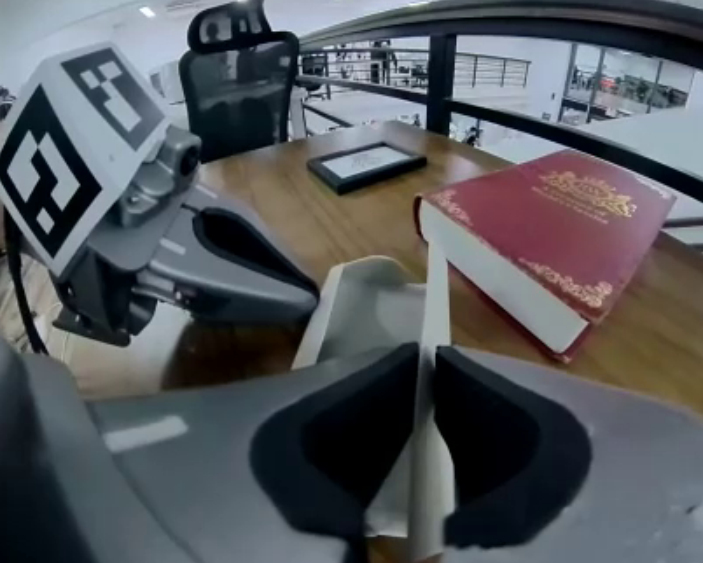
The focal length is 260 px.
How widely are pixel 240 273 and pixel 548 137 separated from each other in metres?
0.486

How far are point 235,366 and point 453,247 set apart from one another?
181mm

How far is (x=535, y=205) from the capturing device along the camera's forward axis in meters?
0.178

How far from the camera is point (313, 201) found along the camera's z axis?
31.8 centimetres

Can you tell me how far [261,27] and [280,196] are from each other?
819 millimetres

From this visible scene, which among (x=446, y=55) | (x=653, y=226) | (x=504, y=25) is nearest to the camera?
(x=653, y=226)

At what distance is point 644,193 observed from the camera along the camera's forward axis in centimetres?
15.5

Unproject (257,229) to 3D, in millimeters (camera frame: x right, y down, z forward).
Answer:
(-65, -33, 183)

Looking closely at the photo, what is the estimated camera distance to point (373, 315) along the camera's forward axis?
182 millimetres

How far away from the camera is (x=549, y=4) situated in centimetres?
16.9

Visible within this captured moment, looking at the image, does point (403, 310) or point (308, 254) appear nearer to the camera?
point (403, 310)

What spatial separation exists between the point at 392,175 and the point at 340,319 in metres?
0.241

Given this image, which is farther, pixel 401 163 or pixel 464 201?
pixel 401 163

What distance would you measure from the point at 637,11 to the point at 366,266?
17.79 inches

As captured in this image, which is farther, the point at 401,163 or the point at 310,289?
the point at 401,163

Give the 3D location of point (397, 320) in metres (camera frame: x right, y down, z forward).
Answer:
(0.030, 0.027, 0.176)

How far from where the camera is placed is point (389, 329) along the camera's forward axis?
0.566ft

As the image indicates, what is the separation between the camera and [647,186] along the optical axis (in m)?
0.162

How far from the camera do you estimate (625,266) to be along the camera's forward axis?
0.112 m

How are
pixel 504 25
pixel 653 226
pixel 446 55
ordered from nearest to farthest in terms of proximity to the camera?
pixel 653 226, pixel 504 25, pixel 446 55

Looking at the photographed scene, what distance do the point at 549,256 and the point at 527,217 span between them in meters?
0.049

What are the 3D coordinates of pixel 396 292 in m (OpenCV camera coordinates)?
(0.032, 0.009, 0.195)

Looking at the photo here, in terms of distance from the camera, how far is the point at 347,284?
0.198 m
